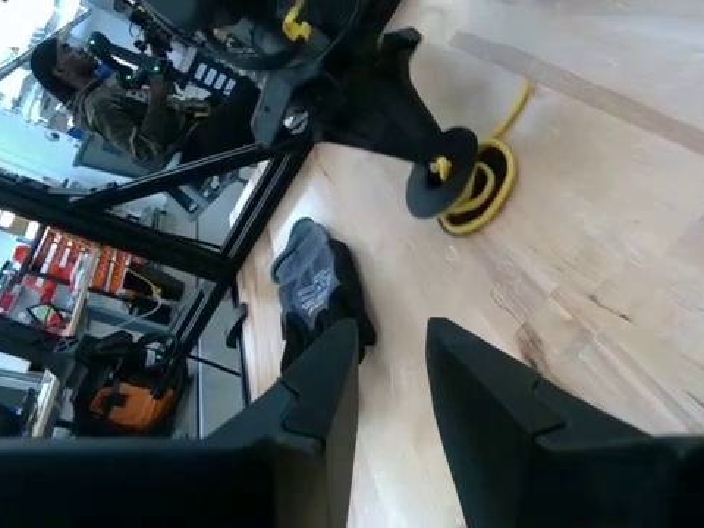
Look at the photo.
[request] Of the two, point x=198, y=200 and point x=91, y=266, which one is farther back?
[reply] point x=91, y=266
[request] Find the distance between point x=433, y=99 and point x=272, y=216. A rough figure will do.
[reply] 0.31 meters
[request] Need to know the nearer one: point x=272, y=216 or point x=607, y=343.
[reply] point x=607, y=343
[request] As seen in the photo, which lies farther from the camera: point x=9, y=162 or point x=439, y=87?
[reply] point x=9, y=162
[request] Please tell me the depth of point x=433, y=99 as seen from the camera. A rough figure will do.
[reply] 0.42 meters
